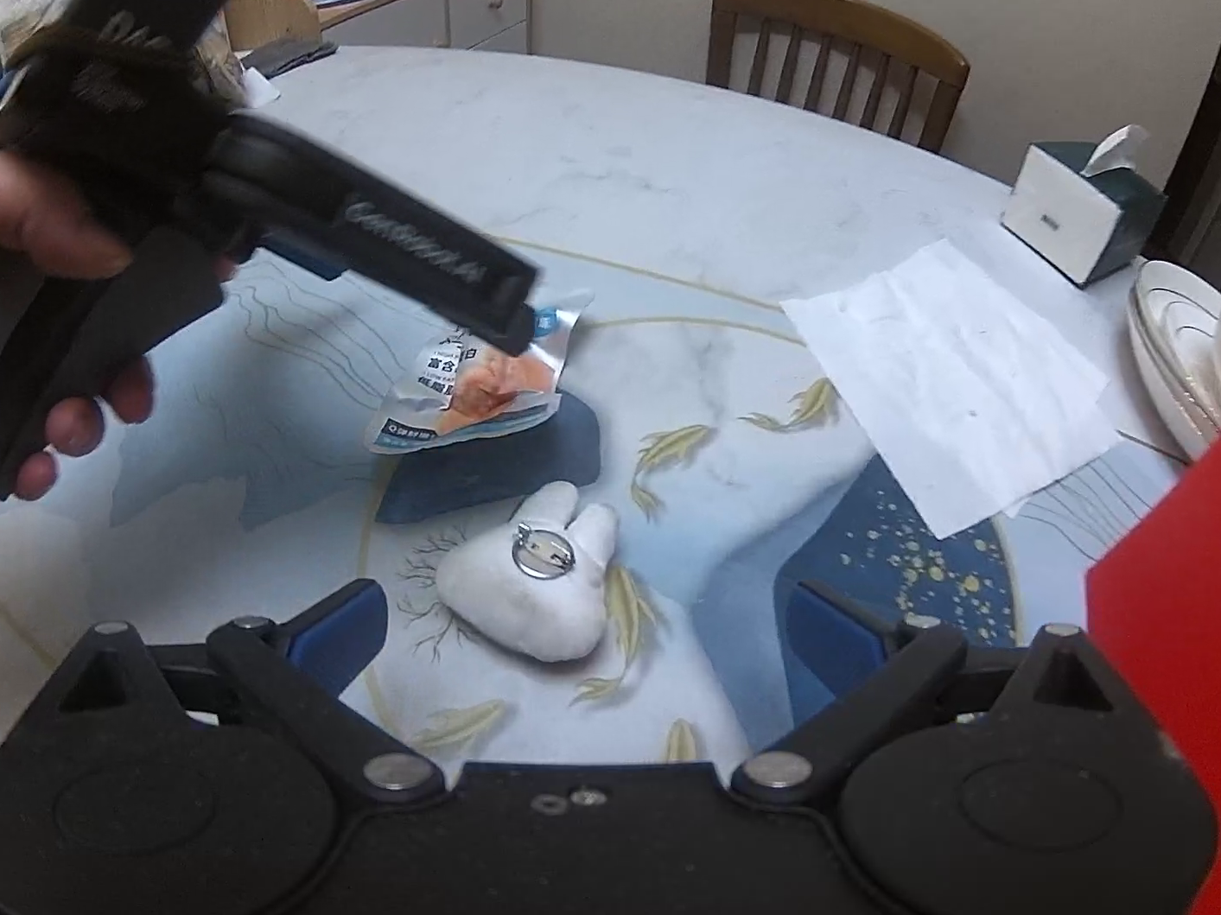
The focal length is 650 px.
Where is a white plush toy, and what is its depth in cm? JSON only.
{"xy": [529, 580], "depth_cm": 18.0}
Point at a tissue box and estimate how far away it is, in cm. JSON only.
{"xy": [1086, 225], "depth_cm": 33.0}
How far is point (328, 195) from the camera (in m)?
0.12
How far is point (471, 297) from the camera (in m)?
0.15
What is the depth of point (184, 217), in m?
0.12
